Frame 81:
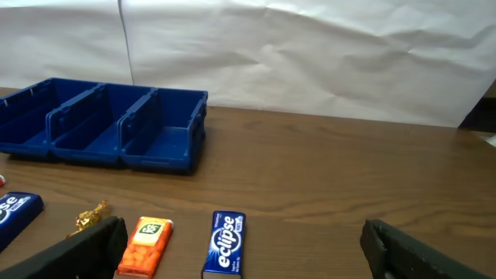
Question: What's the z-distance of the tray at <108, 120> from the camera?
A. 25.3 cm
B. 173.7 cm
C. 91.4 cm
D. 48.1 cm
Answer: D

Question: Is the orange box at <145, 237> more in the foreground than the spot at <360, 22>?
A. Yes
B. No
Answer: A

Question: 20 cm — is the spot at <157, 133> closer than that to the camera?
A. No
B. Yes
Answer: A

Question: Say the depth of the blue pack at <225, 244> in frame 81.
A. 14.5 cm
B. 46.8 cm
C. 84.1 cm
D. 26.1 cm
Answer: D

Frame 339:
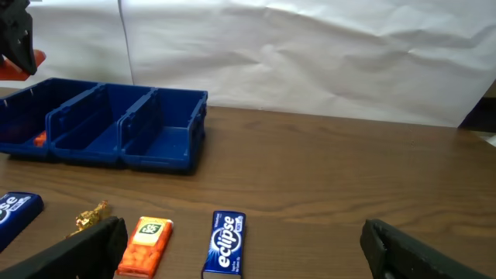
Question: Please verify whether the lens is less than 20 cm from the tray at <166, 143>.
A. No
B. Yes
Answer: A

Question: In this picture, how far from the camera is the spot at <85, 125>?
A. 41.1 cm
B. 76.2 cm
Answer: A

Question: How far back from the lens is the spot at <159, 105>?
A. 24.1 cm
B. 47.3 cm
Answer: B

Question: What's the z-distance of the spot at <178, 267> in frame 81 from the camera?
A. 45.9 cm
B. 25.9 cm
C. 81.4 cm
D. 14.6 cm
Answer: B

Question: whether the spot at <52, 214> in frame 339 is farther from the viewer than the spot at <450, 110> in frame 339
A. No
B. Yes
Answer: A

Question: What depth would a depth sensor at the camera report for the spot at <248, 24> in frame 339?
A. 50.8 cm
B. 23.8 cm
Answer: A

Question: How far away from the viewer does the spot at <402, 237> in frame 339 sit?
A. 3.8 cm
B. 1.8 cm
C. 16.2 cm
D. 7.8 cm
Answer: D

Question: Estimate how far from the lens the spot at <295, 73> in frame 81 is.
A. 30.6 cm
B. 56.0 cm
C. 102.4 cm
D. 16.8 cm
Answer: B

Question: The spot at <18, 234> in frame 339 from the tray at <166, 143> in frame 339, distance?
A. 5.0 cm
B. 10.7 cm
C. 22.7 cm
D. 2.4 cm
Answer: C

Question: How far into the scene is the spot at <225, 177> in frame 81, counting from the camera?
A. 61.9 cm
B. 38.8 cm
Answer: B

